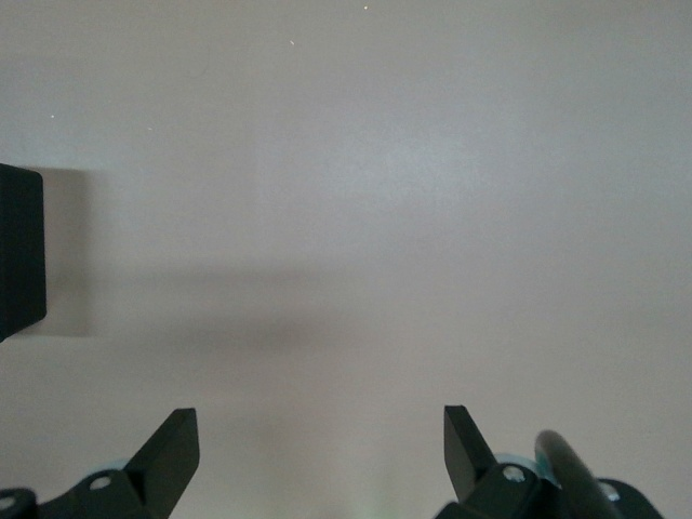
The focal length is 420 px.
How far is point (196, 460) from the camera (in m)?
0.155
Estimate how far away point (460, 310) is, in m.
0.649
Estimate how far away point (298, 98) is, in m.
0.605
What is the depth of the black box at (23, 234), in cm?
57.7
